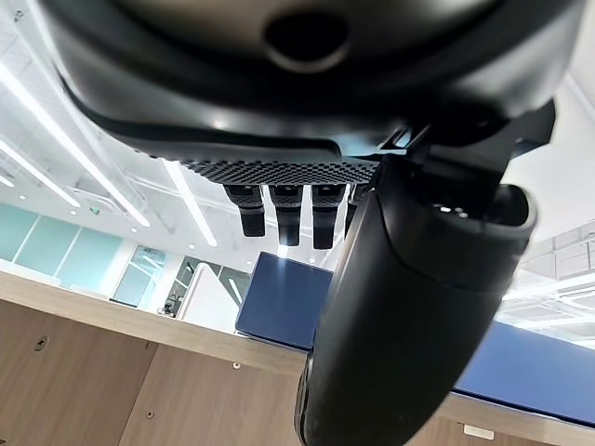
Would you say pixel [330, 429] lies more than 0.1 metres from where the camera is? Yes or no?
No
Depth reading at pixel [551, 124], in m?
0.058
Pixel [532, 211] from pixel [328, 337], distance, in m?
0.052
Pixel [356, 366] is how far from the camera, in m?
0.067
